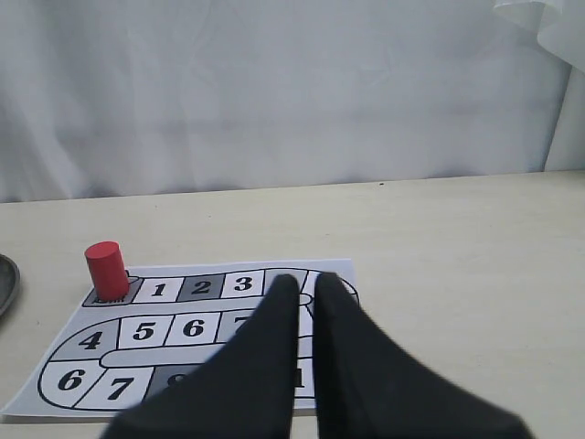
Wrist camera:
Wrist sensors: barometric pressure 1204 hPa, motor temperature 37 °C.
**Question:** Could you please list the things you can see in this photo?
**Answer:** I can see a red cylinder, a white mat with numbers on it, a pale tabletop, part of a dark rounded object, a light grey backdrop and dark gripper parts.

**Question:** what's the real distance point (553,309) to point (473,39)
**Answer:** ~38.1 centimetres.

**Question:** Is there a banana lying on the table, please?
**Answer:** No, there isn't.

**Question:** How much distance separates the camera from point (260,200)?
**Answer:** ~69.7 centimetres.

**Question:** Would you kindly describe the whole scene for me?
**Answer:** A pale tabletop stands in front of a plain, light grey backdrop, and a white mat divided into numbered cells lies on it. A small red cylinder stands on one of the cells, and part of a dark, rounded object shows at the left edge. The dark, blurry parts of the gripper reach in from the bottom of the view.

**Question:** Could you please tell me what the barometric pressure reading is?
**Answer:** It's 1204 hPa.

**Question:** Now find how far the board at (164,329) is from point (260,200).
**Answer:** ~29.6 centimetres.

